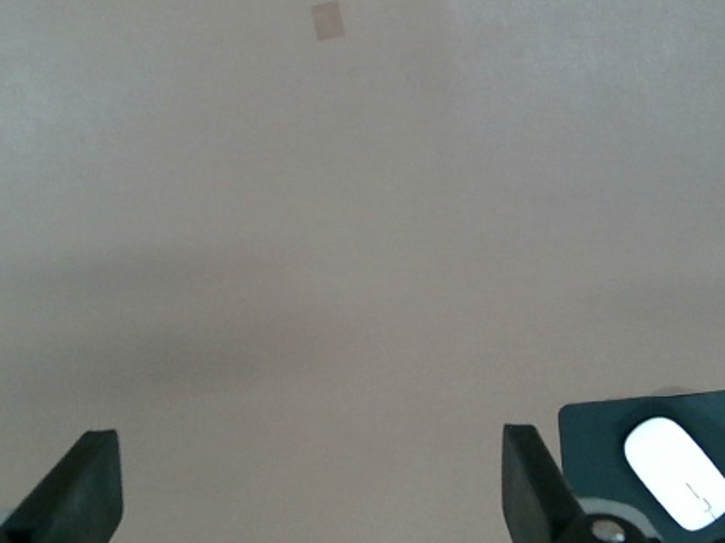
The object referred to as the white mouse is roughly 10.4 cm long.
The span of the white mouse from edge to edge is 5.8 cm.
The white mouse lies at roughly 55.6 cm from the camera.
